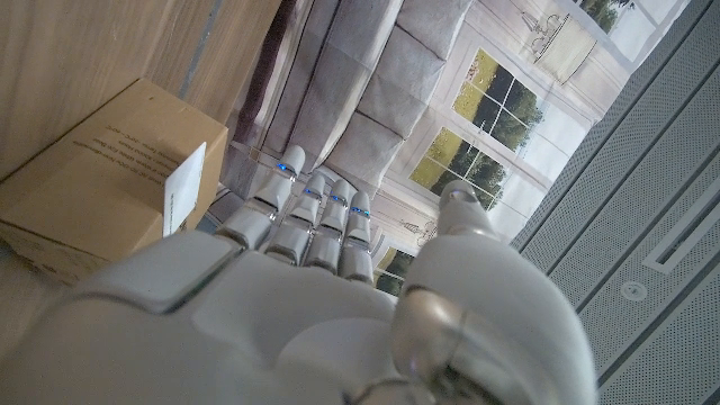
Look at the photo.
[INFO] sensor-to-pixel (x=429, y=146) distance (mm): 642
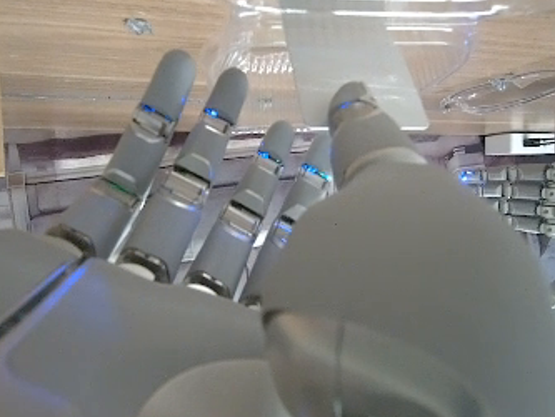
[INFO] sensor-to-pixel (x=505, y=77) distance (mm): 389
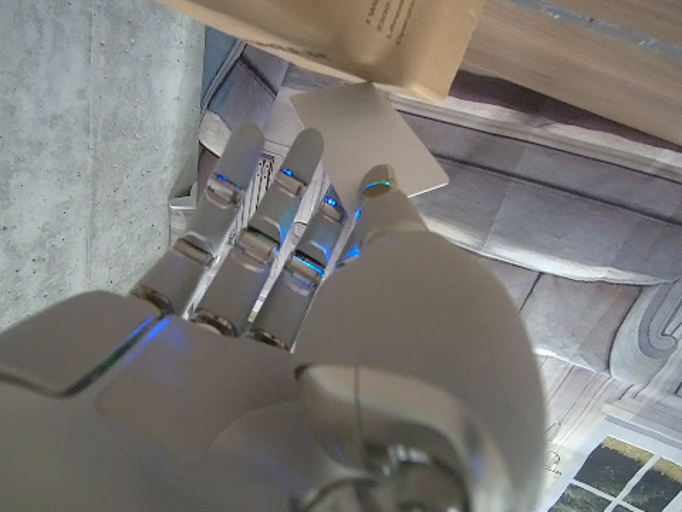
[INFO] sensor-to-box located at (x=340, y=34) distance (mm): 127
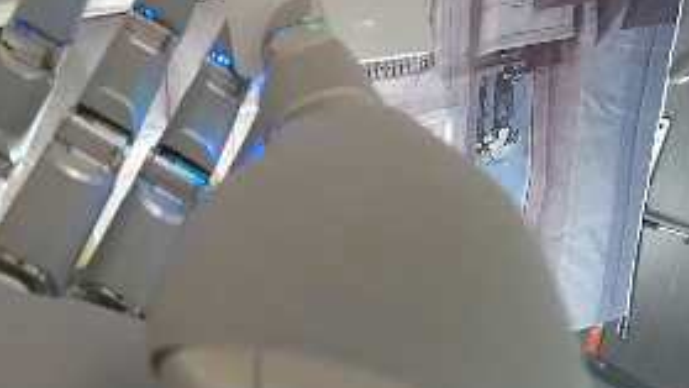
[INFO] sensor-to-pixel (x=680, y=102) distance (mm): 2132
